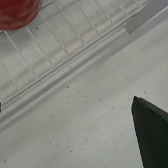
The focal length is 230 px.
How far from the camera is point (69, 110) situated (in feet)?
1.101

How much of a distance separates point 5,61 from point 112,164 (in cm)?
21.9

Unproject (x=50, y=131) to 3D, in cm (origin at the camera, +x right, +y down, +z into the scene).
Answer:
(-4.9, 6.9, 32.6)

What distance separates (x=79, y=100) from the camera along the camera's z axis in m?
0.341

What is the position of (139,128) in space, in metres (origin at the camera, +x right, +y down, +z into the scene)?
(0.033, 0.027, 0.136)

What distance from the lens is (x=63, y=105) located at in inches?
13.16

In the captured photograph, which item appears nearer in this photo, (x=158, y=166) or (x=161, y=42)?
(x=158, y=166)

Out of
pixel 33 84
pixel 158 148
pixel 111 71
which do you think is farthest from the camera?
pixel 111 71

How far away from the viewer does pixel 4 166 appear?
30.8 centimetres

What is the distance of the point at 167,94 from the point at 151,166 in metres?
0.274

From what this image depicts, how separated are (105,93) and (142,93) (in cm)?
6.1

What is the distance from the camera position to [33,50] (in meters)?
0.334

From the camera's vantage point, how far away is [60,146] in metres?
0.327

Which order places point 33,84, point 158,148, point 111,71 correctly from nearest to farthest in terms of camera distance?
point 158,148 → point 33,84 → point 111,71

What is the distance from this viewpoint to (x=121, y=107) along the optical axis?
35.2cm

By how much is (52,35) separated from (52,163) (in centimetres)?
18.9

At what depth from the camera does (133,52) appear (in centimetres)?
36.8

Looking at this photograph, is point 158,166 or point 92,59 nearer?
point 158,166

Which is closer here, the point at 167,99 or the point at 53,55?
the point at 53,55

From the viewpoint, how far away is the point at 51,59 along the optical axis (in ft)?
1.109

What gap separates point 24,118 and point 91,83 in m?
0.113

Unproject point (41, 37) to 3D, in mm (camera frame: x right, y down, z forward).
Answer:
(-65, -71, 339)

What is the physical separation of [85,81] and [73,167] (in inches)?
4.94
